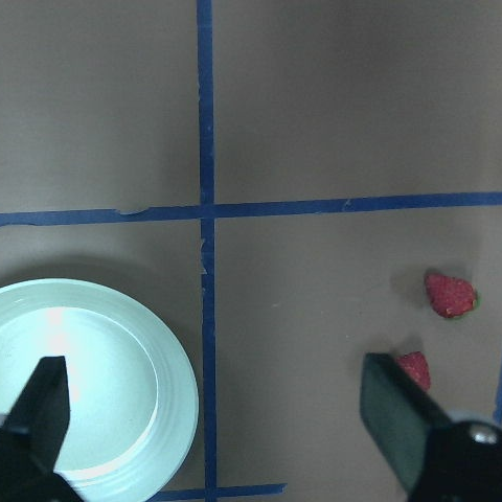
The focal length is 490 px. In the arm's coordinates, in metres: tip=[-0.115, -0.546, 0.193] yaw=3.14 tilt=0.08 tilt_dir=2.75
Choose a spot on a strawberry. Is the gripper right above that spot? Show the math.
Strawberry: at (453, 295)
Spot straight below the gripper: (181, 240)
Offset right in the picture ≈ 0.190 m
Offset up in the picture ≈ -0.041 m
Picture right, in the arm's axes = (cos(yaw), sin(yaw)) = (cos(3.14), sin(3.14)) = (-1.000, 0.002)
Picture up, in the arm's axes = (-sin(yaw), cos(yaw)) = (-0.002, -1.000)
Move = offset right · picture right + offset up · picture up = 0.190 · (-1.000, 0.002) + (-0.041) · (-0.002, -1.000) = (-0.190, 0.041) m
Goal = tip + move = (-0.115, -0.546) + (-0.190, 0.041) = (-0.305, -0.505) m
Distance to move = √((-0.190)² + 0.041²) = 0.194 m
Lined up (within 0.02 m)? 0.194 ≥ 0.02, so no
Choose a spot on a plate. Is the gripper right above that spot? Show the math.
Plate: at (132, 381)
Spot straight below the gripper: (181, 240)
Offset right in the picture ≈ -0.039 m
Offset up in the picture ≈ -0.105 m
Picture right, in the arm's axes = (cos(yaw), sin(yaw)) = (cos(3.14), sin(3.14)) = (-1.000, 0.002)
Picture up, in the arm's axes = (-sin(yaw), cos(yaw)) = (-0.002, -1.000)
Move = offset right · picture right + offset up · picture up = -0.039 · (-1.000, 0.002) + (-0.105) · (-0.002, -1.000) = (0.039, 0.105) m
Goal = tip + move = (-0.115, -0.546) + (0.039, 0.105) = (-0.076, -0.441) m
Distance to move = √(0.039² + 0.105²) = 0.112 m
Lined up (within 0.02 m)? 0.112 ≥ 0.02, so no
